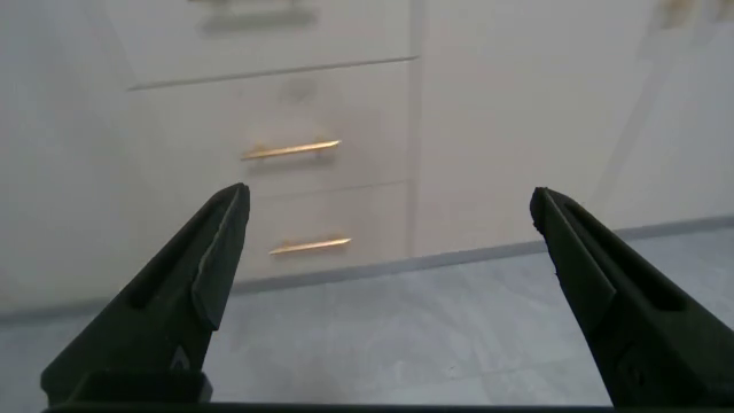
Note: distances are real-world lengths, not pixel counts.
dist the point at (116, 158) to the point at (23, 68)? 16.4 centimetres
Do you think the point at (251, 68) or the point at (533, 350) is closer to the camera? the point at (251, 68)
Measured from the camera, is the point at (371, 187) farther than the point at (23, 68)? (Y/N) Y
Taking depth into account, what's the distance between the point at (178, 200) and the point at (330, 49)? 39.1 centimetres
